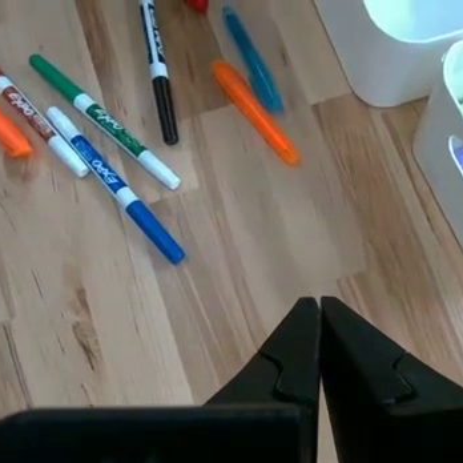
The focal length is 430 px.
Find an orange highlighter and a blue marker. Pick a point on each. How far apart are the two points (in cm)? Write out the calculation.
Orange highlighter: at (229, 79), depth ≈ 29.0 cm
Blue marker: at (129, 201), depth ≈ 26.8 cm
Offset across the image ≈ 10.3 cm
Depth offset = 29.0 − 26.8 = 2.2 cm
Straight-line distance = √(offset across the image² + depth offset²) = √(10.3² + 2.2²) = 10.5 cm
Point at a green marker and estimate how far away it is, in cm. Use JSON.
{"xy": [57, 80], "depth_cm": 28.7}
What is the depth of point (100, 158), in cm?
27.6
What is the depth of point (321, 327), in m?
0.086
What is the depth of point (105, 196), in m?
0.279
